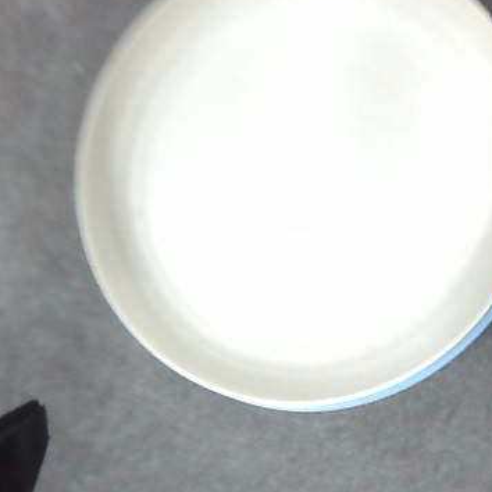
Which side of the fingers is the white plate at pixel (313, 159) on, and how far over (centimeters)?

1.7 centimeters to the right

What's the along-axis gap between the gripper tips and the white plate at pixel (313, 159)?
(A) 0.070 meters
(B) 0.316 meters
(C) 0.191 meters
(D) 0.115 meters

C

